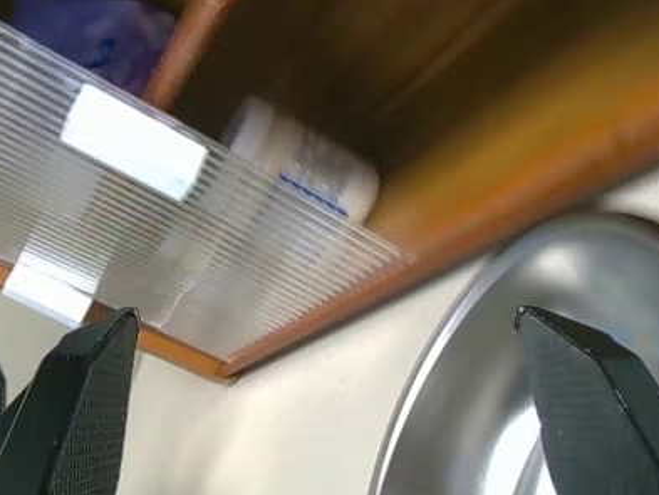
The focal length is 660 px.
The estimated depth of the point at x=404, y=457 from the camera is 240 millimeters.
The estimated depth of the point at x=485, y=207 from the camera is 303 millimeters.
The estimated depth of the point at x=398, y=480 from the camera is 236 millimeters.
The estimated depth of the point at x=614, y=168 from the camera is 257 millimeters.
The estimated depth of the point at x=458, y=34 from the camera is 410 millimeters.
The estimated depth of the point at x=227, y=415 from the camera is 490 millimeters.
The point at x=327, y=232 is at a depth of 341 millimeters.
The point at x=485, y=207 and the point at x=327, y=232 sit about 80 millimeters from each other.
